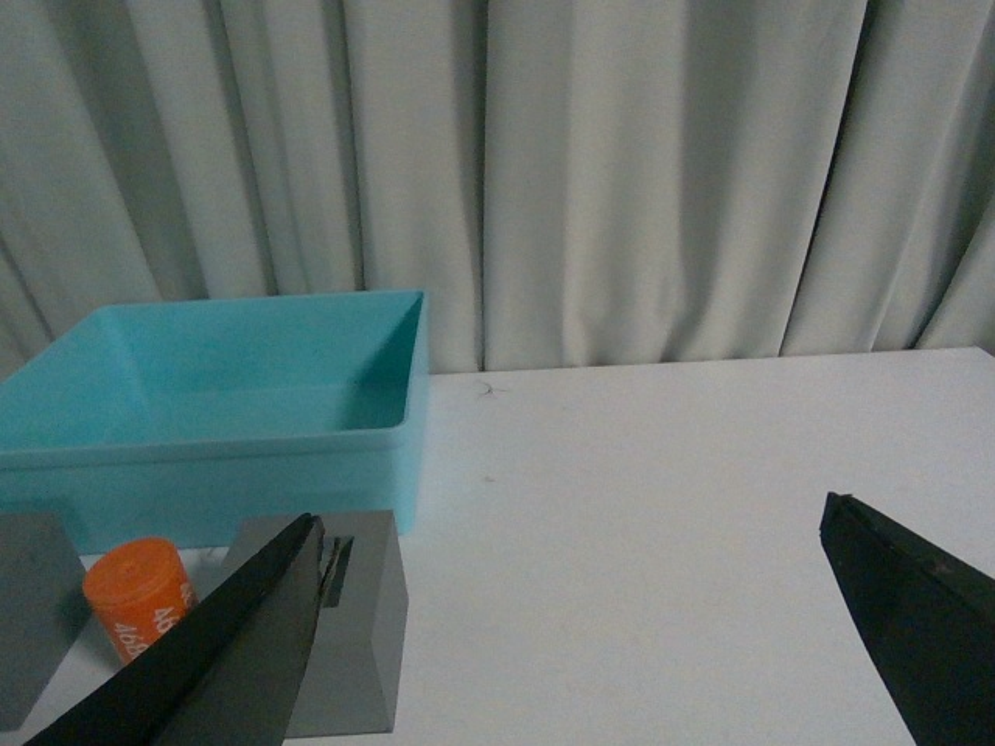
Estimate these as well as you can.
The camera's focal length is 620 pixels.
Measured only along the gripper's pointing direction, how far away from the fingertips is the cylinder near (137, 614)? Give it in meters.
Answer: Still 0.142 m.
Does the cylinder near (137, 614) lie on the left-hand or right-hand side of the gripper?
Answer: Going by the photo, left.
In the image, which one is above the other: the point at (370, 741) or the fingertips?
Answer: In the image, the fingertips are above the point at (370, 741).
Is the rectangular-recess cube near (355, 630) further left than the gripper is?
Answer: yes
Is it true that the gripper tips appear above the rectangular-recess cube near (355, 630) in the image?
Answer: Yes.
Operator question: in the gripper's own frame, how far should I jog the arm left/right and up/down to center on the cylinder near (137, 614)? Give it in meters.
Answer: It's 0.199 m left and 0.199 m down.
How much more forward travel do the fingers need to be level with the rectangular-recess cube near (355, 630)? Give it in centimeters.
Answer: Approximately 12.1 cm.
